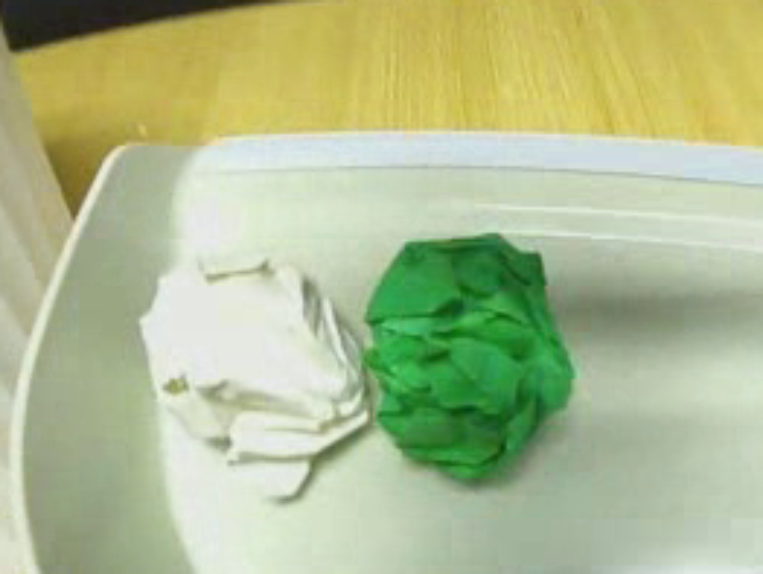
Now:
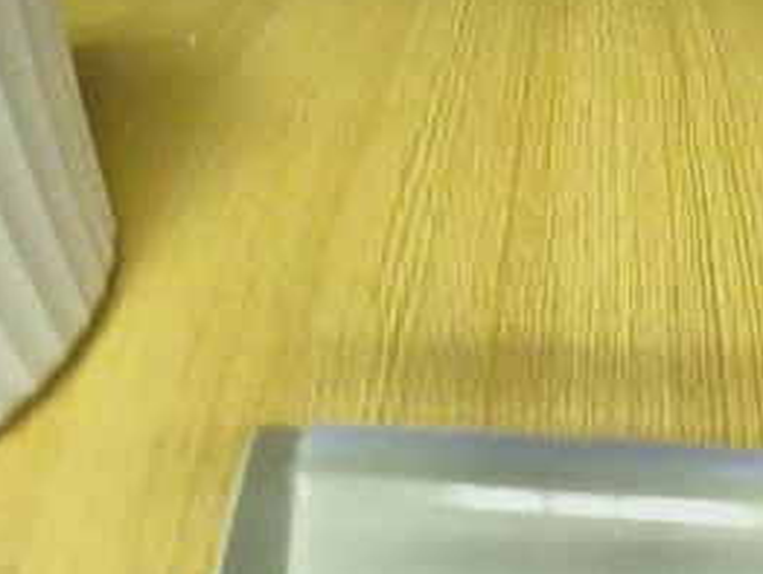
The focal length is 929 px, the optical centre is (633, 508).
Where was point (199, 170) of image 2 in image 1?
hidden
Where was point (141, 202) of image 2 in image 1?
hidden
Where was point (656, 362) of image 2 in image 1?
hidden
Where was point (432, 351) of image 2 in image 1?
hidden
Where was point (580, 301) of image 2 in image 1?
hidden
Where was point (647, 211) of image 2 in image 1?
hidden
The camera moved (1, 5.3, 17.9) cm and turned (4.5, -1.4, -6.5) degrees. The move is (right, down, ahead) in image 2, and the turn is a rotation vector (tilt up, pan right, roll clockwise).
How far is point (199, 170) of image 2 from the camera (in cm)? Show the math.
In image 1: hidden, so can't triangulate
Estimated depth ≈ 36.7 cm
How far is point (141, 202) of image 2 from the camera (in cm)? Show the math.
In image 1: hidden, so can't triangulate
Estimated depth ≈ 35.2 cm
